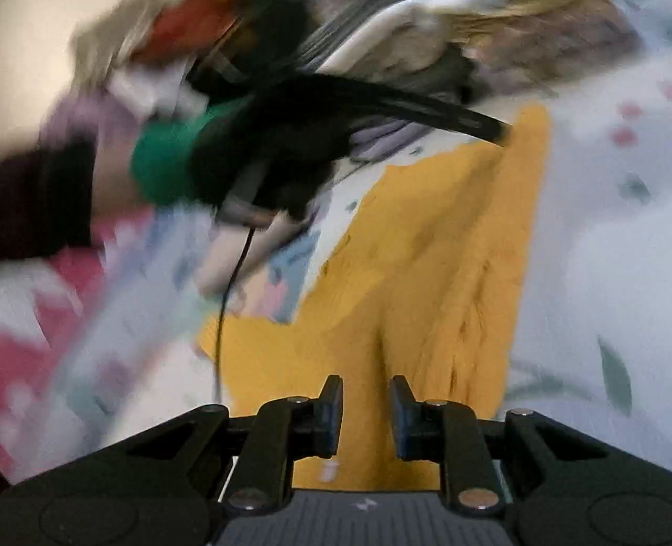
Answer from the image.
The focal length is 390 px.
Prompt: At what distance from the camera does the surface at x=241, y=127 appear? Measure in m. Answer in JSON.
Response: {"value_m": 0.257}

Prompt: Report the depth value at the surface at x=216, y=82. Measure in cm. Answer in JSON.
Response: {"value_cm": 110.3}

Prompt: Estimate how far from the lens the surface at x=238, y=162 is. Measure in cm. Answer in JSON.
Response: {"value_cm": 27.6}

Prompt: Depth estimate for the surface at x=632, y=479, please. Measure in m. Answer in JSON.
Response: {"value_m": 0.046}

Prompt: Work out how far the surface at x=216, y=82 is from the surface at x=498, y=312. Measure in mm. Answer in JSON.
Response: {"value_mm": 1194}

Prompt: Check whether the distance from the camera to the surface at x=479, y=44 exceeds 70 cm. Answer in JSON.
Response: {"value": false}

